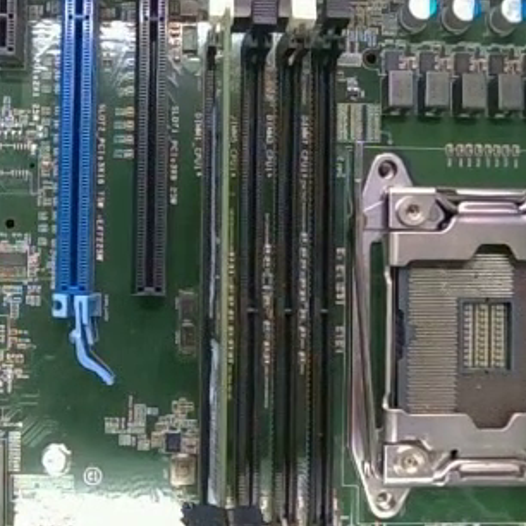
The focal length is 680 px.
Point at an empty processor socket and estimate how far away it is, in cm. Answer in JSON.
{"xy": [485, 339], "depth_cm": 19.1}
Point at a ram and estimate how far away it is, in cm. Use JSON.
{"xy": [227, 234], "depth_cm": 18.7}
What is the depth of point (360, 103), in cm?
19.3
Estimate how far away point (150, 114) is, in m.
0.190
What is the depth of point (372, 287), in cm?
19.0
